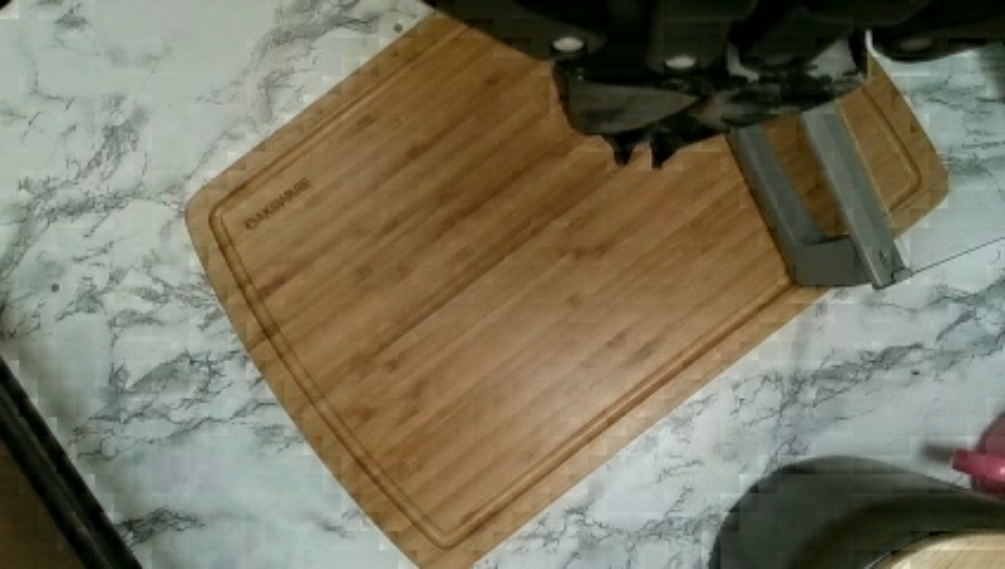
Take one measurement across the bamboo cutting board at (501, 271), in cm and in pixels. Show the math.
Real size ≈ 28.7 cm
Edge pixels: (356, 77), (627, 439)
Size in the image = √((627 − 356)² + (439 − 77)²) = 452 px
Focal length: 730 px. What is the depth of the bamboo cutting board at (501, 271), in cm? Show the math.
Distance = focal length × real size ÷ size in the image = 730 × 28.7 ÷ 452 = 46.4 cm
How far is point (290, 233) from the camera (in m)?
0.472
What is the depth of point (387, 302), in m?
0.464
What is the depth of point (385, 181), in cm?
47.1
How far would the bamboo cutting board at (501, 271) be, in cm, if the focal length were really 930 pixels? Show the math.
Distance = focal length × real size ÷ size in the image = 930 × 28.7 ÷ 452 = 59.1 cm
